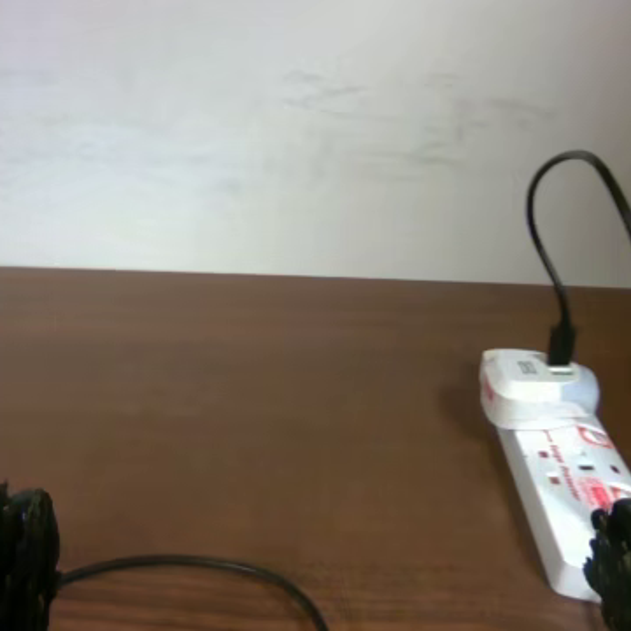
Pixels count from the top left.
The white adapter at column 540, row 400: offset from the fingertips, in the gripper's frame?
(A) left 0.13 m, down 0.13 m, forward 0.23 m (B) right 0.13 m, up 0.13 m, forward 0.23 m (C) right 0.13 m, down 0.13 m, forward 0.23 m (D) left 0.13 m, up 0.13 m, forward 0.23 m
C
